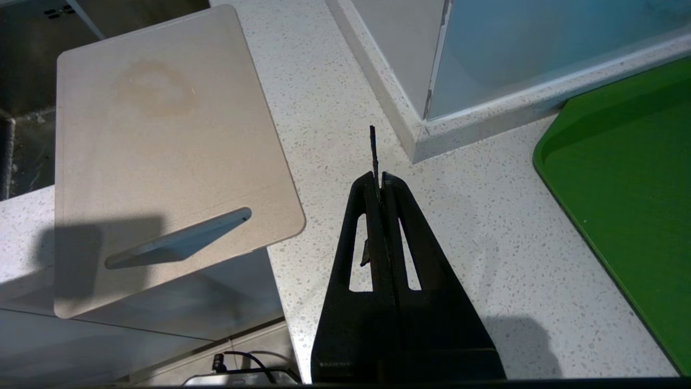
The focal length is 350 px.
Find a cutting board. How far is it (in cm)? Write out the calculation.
Pixel: (162, 157)
Edge pixels: (55, 189), (270, 116)
Size in the image = sqrt((270 - 55)^2 + (189 - 116)^2) = 227 px
Real size: about 24.7 cm
Distance from the camera = focal length * real size / size in the image = 350 * 24.7 / 227 = 38.1 cm
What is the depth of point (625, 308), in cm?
30.3
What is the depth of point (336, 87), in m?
0.434
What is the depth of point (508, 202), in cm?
35.5
